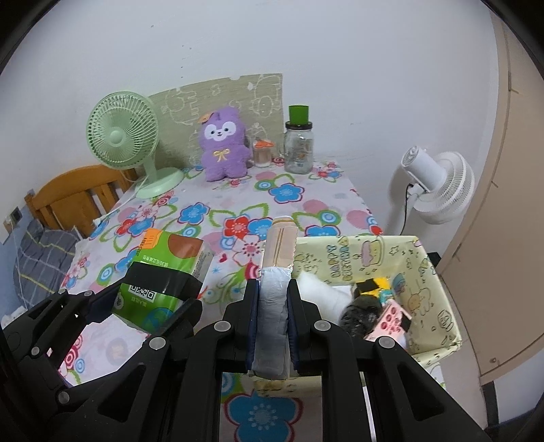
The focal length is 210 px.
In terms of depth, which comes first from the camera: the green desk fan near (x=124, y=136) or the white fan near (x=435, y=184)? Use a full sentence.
Out of the green desk fan near (x=124, y=136) and the white fan near (x=435, y=184), closest to the camera is the green desk fan.
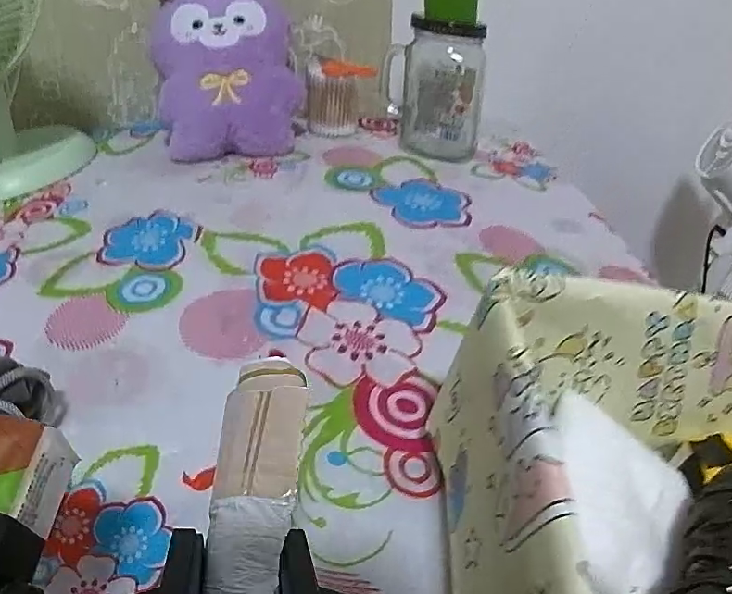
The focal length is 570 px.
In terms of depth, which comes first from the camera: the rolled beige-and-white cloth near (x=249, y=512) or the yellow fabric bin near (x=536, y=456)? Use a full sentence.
Out of the rolled beige-and-white cloth near (x=249, y=512) and the yellow fabric bin near (x=536, y=456), closest to the camera is the rolled beige-and-white cloth.
